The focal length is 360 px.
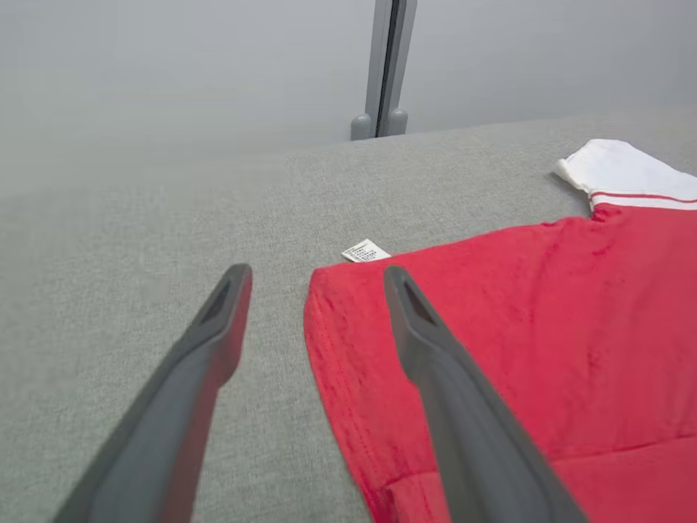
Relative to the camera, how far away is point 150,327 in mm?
233

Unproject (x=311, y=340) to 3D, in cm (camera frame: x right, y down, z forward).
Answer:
(-2.3, 5.0, 22.7)

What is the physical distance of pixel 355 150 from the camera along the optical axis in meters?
0.388

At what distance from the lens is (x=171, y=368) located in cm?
6.8

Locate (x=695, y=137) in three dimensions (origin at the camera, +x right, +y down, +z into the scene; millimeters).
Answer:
(411, -146, 417)

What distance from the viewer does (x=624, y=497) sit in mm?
174

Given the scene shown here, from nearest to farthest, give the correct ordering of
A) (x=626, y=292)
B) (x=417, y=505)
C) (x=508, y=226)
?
1. (x=417, y=505)
2. (x=626, y=292)
3. (x=508, y=226)

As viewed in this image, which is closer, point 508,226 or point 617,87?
point 508,226

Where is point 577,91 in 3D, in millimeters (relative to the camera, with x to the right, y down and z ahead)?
(496, -370, 768)

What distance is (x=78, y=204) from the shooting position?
328 millimetres

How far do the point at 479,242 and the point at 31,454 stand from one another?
0.317 m

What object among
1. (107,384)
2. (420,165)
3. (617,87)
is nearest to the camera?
(107,384)

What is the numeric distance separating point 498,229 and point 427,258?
0.074 m

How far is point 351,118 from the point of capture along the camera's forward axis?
67.1 centimetres

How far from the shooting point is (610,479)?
178 mm

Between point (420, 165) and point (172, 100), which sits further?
point (172, 100)

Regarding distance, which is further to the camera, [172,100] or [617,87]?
[617,87]

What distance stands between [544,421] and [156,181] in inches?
14.90

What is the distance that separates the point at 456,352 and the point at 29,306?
1.013ft

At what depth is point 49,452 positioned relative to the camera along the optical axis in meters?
0.183

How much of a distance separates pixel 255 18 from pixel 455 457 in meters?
0.612

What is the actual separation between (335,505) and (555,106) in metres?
0.896

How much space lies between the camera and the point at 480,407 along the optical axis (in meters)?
0.066
